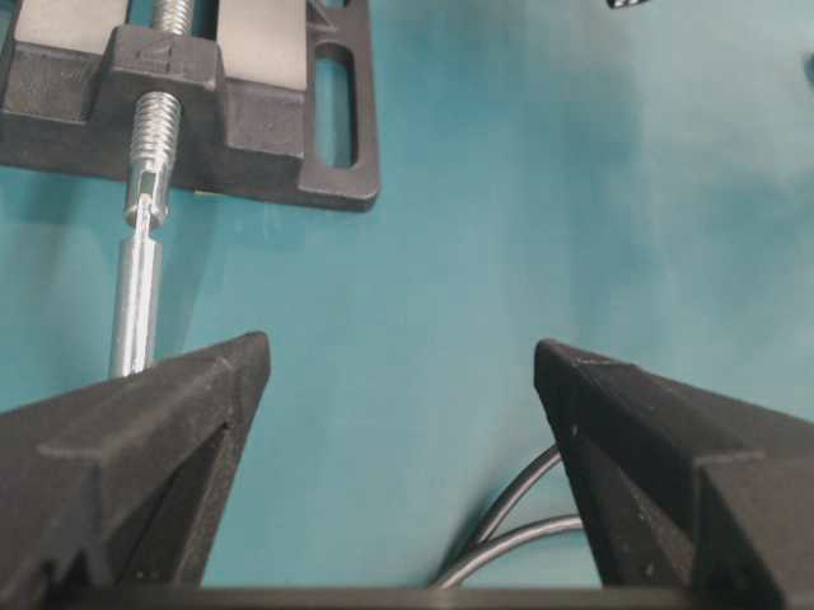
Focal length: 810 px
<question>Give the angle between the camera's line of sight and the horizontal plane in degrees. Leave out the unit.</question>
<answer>54</answer>
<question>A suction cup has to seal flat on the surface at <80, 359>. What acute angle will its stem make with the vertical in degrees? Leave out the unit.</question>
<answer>0</answer>
